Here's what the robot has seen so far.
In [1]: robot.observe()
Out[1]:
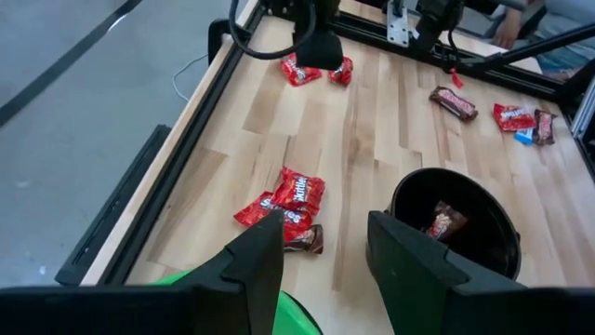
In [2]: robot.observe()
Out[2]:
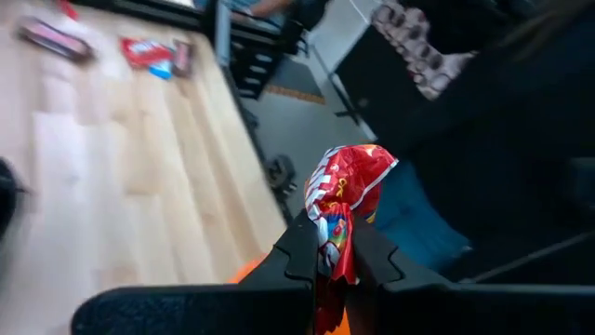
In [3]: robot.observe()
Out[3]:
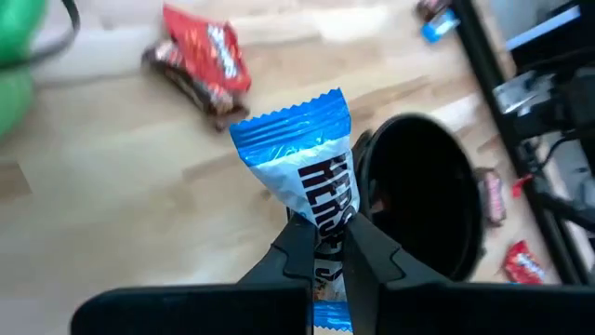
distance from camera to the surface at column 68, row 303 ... 202 millimeters.
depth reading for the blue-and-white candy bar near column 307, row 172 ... 85 millimeters.
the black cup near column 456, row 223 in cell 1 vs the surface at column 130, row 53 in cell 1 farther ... The surface at column 130, row 53 in cell 1.
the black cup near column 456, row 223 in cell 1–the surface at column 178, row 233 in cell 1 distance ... 345 millimeters.
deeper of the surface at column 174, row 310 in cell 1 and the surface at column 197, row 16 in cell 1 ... The surface at column 197, row 16 in cell 1.
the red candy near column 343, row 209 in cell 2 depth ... 97 millimeters.
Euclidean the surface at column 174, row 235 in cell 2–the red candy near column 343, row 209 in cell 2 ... 370 millimeters.
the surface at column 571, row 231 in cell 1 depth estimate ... 501 millimeters.
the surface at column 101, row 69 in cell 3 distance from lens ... 241 millimeters.
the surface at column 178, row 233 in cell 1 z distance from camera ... 366 millimeters.
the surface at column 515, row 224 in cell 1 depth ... 484 millimeters.
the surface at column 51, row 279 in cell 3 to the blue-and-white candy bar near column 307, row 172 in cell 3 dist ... 217 millimeters.
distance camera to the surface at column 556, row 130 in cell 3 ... 499 millimeters.
